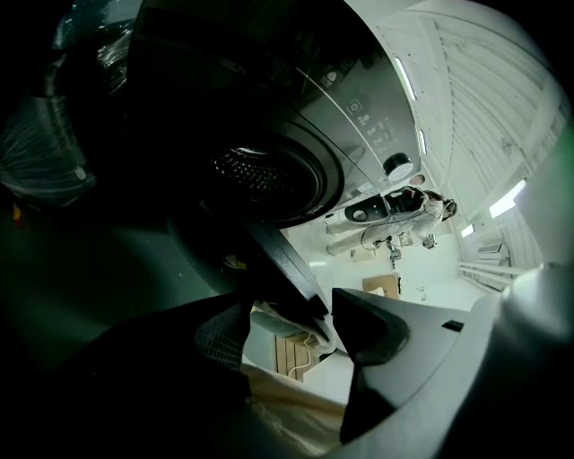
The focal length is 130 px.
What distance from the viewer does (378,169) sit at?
0.808 ft

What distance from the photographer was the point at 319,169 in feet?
0.825

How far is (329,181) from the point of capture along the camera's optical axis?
28.6cm

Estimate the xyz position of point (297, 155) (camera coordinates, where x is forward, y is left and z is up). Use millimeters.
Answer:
(218, -19, 124)

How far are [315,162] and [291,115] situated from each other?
0.333 feet

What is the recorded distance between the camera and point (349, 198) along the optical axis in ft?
1.175

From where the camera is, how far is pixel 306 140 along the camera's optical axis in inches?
7.30

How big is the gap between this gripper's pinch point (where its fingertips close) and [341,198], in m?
0.312

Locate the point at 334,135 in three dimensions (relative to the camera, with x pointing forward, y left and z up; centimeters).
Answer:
(17.5, -7.3, 13.8)

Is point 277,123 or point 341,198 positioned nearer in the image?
point 277,123

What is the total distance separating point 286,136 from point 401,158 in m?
0.239

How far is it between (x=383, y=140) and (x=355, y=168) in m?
0.075

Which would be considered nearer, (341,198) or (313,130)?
(313,130)

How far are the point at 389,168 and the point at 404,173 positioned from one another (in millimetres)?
52

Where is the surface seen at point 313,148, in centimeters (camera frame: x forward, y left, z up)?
(20.0, -4.4, 12.9)

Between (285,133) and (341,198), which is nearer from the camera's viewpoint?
(285,133)

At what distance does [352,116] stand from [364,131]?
35 mm

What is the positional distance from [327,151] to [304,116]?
2.96 inches

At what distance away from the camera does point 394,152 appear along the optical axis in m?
0.202

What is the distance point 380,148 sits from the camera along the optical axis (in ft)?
0.634

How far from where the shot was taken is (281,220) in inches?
19.66

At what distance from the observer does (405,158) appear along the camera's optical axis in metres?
0.210

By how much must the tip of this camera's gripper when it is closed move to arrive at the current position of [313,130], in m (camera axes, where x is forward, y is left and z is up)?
(0.058, -0.031, 0.192)
